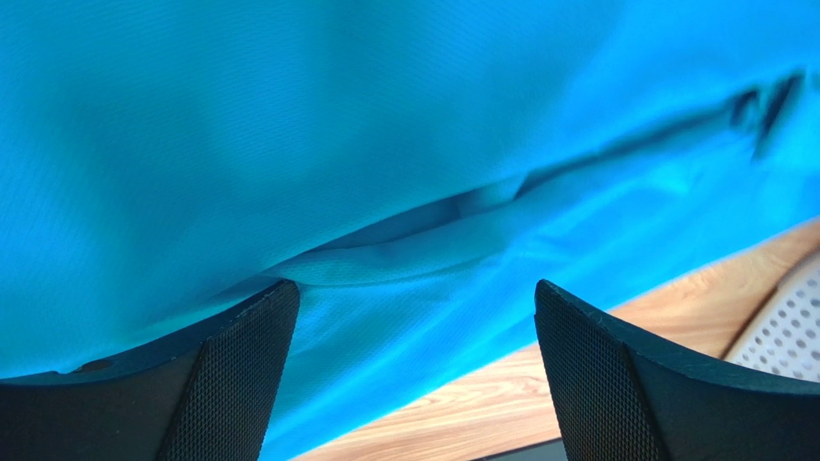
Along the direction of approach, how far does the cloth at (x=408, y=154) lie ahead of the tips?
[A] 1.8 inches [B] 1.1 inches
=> [B] 1.1 inches
